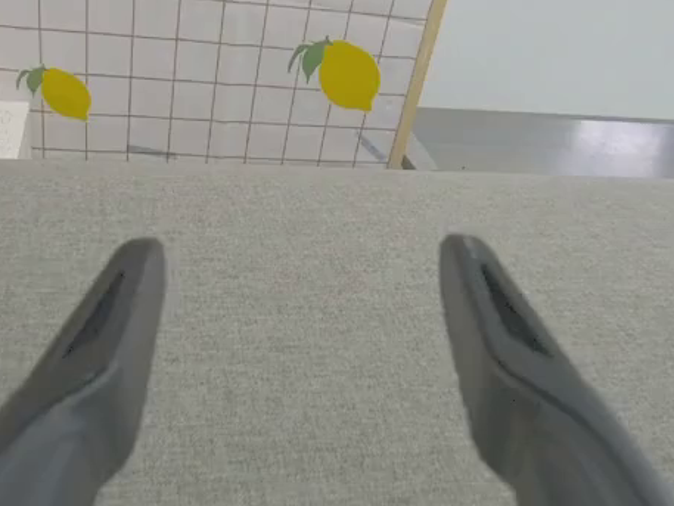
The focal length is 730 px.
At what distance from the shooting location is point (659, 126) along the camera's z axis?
1333mm

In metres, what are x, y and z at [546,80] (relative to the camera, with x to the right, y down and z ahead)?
(0.336, -0.282, 1.184)

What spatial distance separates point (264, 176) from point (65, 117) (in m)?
0.555

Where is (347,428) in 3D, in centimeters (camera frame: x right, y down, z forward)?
(0.3, 5.4, 23.0)

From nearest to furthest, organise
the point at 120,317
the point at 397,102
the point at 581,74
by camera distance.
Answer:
the point at 120,317 → the point at 397,102 → the point at 581,74

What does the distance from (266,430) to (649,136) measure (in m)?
1.297

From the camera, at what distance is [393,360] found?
0.853ft

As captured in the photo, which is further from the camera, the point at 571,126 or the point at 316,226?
the point at 571,126

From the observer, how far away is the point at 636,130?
1.354m

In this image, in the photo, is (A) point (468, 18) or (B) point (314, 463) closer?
(B) point (314, 463)

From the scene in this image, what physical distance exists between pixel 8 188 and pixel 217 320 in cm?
12.6

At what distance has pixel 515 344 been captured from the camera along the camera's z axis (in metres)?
0.093

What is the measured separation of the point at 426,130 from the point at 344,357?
0.991 m

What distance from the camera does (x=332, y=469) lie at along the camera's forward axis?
21.7 centimetres

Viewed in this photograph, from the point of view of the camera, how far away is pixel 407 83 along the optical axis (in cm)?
90.9

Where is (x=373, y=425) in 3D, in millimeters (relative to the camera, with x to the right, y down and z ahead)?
(11, 54, 233)

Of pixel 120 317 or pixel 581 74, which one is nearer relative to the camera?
pixel 120 317

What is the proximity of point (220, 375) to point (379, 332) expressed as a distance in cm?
6.4

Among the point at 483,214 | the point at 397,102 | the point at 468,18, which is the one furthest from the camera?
the point at 468,18

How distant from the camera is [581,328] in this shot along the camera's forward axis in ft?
0.978

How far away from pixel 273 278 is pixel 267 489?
98 mm

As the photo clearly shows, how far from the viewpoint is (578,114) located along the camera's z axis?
1.246m

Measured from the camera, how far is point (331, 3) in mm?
815
